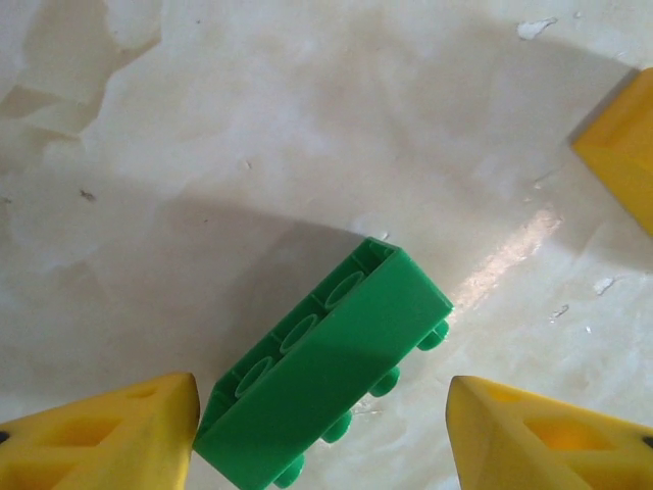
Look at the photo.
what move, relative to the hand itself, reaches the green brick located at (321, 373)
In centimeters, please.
left by 0.0 centimeters / up by 1.0 centimeters / back by 0.3 centimeters
